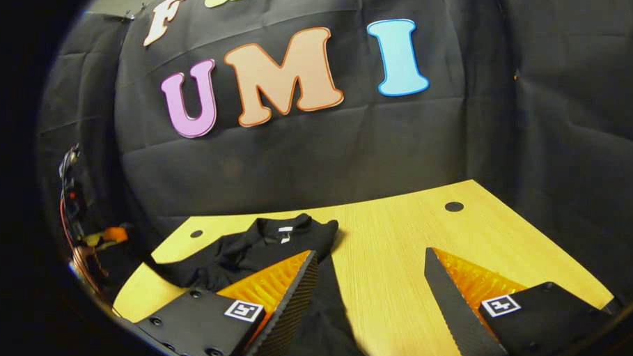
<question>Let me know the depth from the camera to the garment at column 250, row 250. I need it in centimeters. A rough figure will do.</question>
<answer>50</answer>
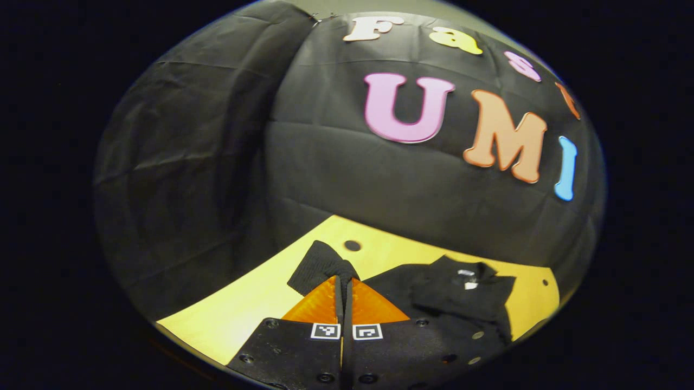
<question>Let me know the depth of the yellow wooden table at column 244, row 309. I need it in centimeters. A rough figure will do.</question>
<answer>20</answer>
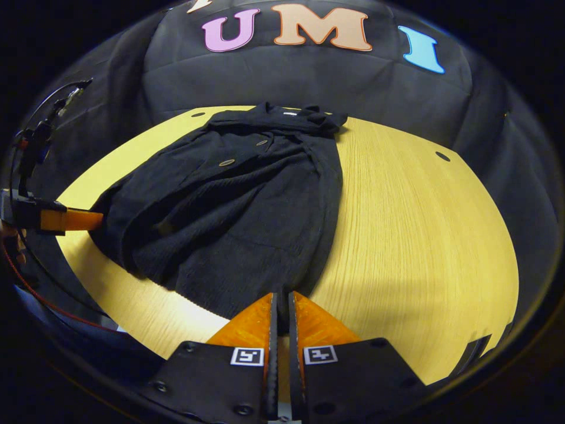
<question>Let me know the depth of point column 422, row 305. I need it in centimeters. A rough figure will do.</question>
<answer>12</answer>
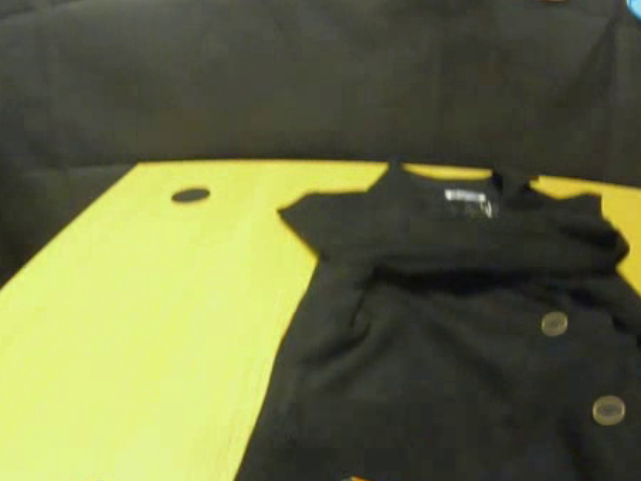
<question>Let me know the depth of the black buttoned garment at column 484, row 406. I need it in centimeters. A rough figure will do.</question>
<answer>26</answer>
